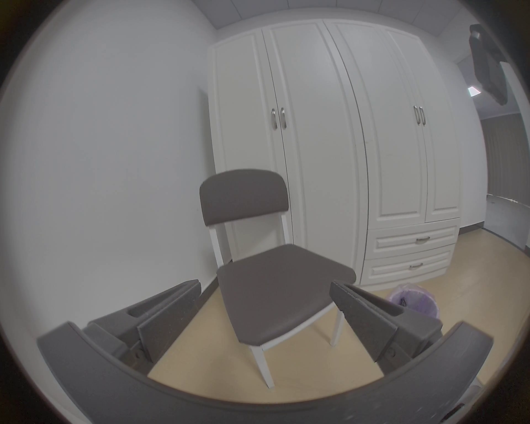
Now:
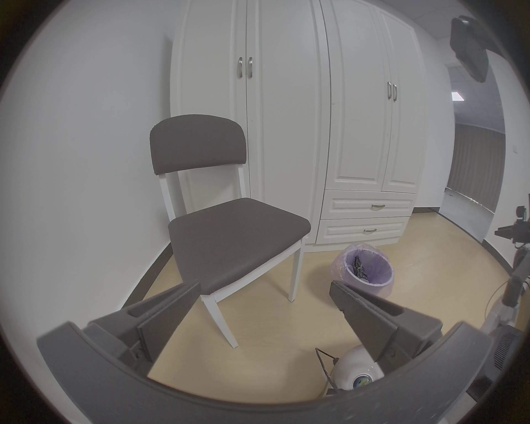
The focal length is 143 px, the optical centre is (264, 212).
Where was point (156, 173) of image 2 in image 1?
[206, 224]
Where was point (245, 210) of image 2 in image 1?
[290, 259]
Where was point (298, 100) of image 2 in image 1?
[332, 145]
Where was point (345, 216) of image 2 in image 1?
[390, 254]
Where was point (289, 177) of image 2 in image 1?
[330, 221]
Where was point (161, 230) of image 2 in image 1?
[206, 268]
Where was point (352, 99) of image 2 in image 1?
[384, 133]
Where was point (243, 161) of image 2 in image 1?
[286, 209]
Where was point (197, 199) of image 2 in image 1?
[242, 243]
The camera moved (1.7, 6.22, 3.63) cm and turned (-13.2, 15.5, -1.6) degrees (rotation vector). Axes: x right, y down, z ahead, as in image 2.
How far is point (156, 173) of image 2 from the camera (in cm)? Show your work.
Match in image 1: (206, 224)
Lens distortion: too large to triangulate
Depth ≈ 41.4 cm
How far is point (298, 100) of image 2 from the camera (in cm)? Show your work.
Match in image 1: (332, 145)
Lens distortion: too large to triangulate
Depth ≈ 54.8 cm
